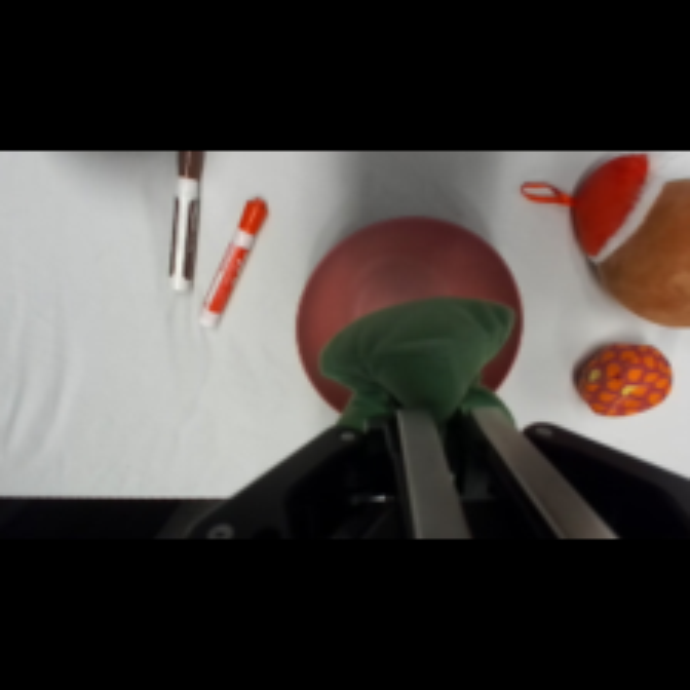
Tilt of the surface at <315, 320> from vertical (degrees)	31 degrees
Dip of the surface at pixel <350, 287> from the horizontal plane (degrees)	33 degrees
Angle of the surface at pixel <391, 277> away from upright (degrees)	83 degrees
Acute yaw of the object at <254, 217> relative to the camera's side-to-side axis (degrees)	61 degrees
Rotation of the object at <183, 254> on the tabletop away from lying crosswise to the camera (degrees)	78 degrees
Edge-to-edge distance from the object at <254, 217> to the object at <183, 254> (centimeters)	1.5 cm
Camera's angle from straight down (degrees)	18 degrees
